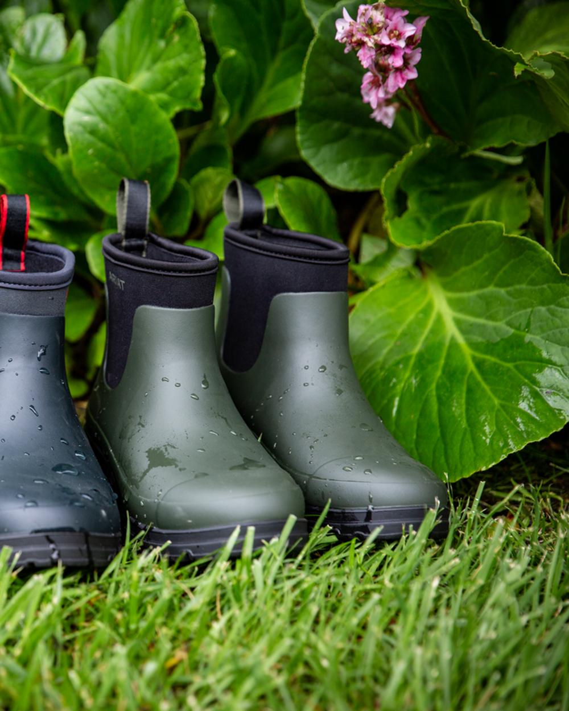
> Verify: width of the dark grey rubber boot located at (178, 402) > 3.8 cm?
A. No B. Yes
B. Yes
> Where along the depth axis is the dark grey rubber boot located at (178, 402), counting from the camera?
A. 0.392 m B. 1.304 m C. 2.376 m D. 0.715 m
D. 0.715 m
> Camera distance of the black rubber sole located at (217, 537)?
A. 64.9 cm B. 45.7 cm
A. 64.9 cm
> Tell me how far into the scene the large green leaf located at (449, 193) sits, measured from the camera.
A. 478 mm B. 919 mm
B. 919 mm
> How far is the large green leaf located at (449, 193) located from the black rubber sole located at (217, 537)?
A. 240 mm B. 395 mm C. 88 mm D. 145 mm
B. 395 mm
